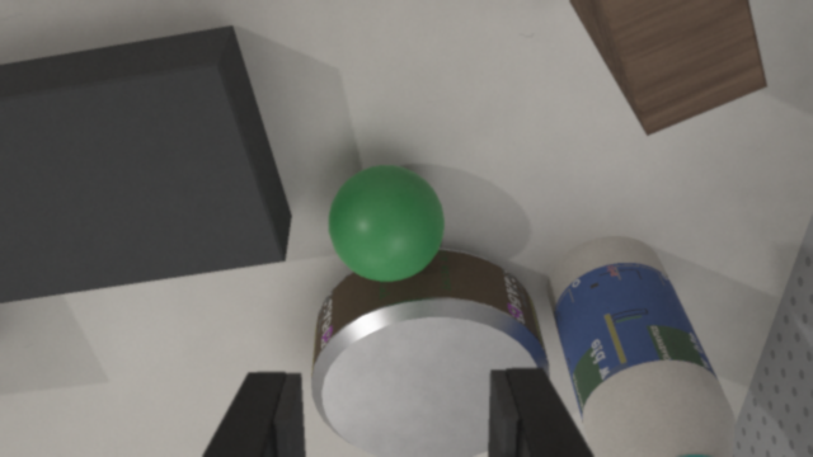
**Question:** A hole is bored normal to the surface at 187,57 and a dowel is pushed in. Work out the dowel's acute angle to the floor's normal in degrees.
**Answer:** 90

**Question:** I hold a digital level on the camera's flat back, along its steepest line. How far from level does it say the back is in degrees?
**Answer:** 37

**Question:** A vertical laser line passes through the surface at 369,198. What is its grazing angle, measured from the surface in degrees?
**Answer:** 27

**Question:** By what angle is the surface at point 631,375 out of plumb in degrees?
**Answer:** 0

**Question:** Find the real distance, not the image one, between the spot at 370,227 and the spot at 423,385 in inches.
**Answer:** 3

